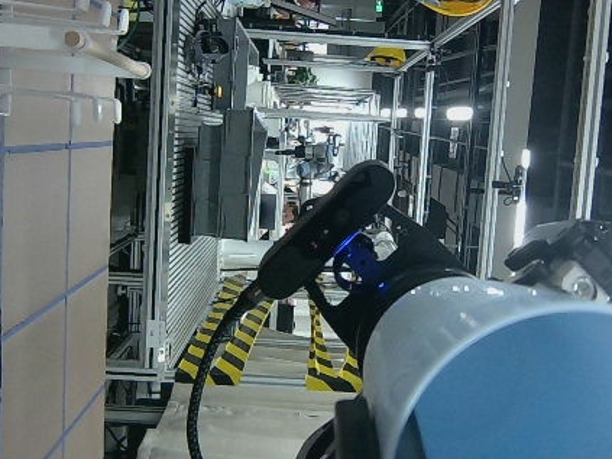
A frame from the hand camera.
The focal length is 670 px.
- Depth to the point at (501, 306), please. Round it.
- 16 centimeters from the camera.
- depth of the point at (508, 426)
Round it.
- About 20 centimeters from the camera.
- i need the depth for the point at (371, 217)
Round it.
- 33 centimeters, roughly.
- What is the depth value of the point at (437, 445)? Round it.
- It's roughly 20 centimeters from the lens.
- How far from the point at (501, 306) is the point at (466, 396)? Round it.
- It comes to 5 centimeters.
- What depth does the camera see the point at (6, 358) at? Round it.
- About 89 centimeters from the camera.
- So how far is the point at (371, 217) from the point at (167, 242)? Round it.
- It's about 165 centimeters.
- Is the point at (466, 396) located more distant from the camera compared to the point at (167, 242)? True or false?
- false
